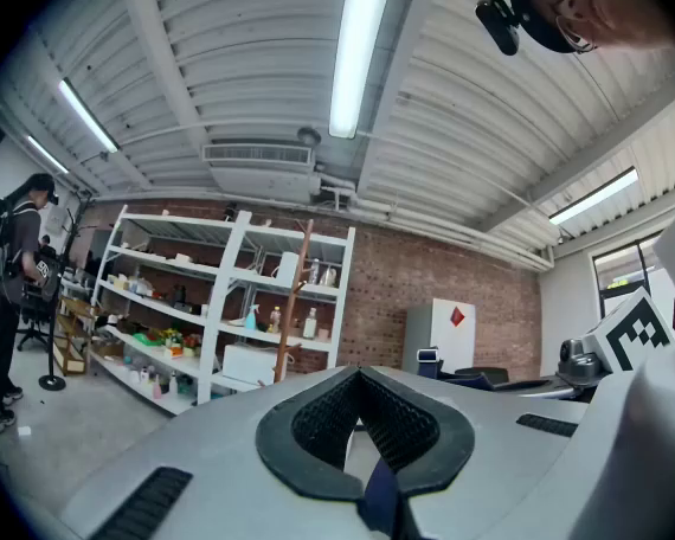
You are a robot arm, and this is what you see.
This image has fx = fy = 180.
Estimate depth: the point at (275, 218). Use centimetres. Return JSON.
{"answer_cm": 221.3}

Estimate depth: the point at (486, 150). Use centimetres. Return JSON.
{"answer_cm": 119.6}

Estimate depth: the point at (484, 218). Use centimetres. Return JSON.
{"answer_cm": 206.0}

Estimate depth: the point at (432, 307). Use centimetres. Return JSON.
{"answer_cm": 140.3}

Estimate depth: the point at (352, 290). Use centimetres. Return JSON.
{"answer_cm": 202.0}

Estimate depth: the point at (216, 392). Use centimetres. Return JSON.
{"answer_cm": 145.5}

